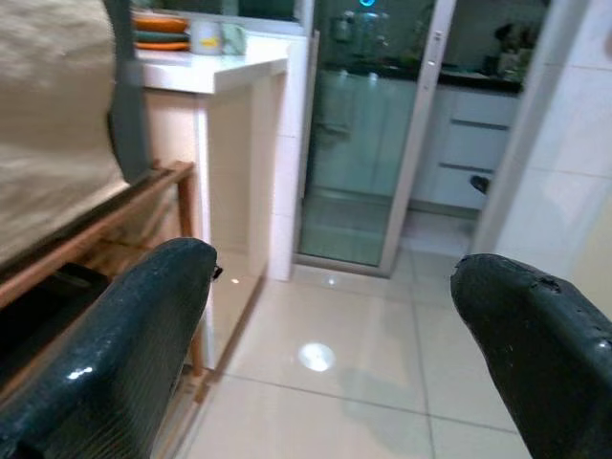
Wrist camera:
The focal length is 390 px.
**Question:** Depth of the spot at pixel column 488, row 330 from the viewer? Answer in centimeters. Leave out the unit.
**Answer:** 8.8

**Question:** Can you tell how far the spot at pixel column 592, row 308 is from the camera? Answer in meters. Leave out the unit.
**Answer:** 0.069

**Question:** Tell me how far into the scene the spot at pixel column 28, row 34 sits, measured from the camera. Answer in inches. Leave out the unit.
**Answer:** 13.6

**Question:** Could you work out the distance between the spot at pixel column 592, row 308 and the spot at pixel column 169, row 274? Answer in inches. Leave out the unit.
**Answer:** 3.1

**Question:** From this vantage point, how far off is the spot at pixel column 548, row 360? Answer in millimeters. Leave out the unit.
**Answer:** 69

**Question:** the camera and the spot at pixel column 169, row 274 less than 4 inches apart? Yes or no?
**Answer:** yes

